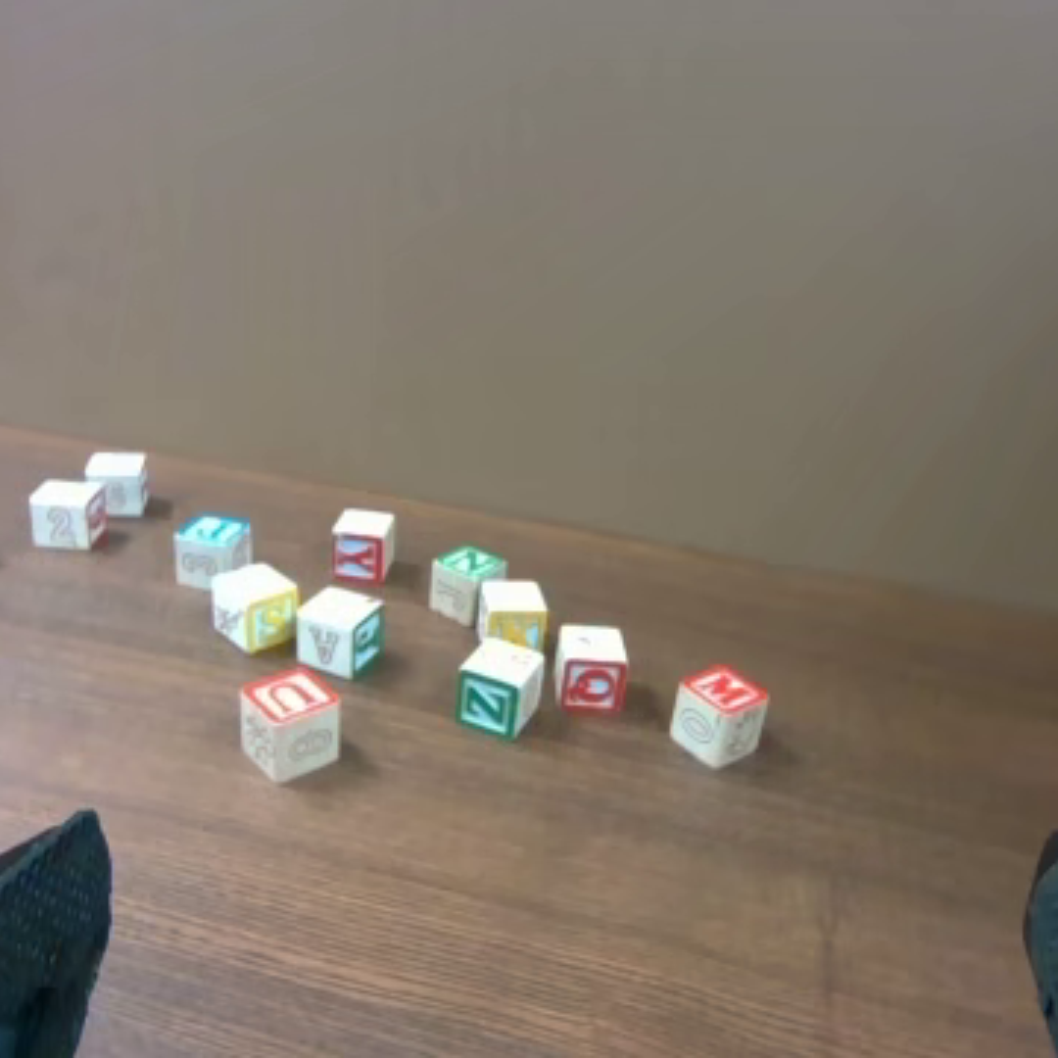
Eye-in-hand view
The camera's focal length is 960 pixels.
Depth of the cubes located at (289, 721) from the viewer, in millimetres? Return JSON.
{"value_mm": 376}
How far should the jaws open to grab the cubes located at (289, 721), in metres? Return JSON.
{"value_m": 0.038}
